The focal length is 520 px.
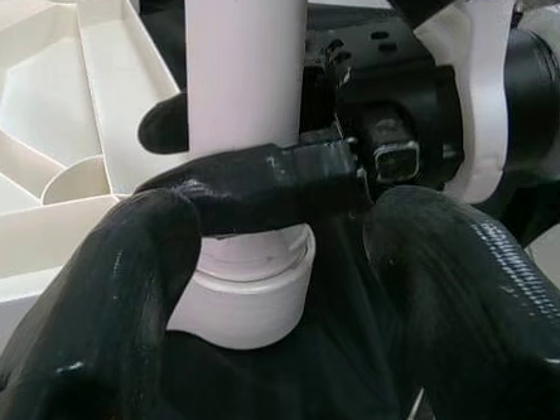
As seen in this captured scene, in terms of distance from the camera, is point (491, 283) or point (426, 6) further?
point (426, 6)

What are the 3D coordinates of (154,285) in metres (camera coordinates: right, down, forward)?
(-0.018, 0.011, 0.072)

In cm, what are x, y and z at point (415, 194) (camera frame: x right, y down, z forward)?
(2.3, -0.3, 9.0)

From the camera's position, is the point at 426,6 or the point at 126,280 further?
the point at 426,6

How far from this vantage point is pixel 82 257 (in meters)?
0.068

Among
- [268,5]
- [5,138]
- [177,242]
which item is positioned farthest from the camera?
[5,138]

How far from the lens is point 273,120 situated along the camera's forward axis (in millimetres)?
149

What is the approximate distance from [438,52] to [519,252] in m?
0.095

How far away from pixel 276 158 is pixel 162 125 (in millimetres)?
63

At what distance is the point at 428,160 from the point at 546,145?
0.139 feet

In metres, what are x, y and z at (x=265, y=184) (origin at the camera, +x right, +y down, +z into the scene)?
(-0.004, -0.007, 0.134)

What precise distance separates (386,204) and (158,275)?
0.042 m

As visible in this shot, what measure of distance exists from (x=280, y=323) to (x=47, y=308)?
0.470ft

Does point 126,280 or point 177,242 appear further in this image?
point 177,242

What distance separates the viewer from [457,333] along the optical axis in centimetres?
6.9

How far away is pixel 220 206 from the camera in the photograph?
13.0 centimetres

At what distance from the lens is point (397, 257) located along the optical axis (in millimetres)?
86

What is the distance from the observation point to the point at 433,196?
87mm

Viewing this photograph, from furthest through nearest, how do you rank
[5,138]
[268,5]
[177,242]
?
[5,138] → [268,5] → [177,242]

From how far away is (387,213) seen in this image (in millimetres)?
90

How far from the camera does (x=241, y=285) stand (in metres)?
0.183

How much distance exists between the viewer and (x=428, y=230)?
78mm

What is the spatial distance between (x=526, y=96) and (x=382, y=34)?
46 millimetres
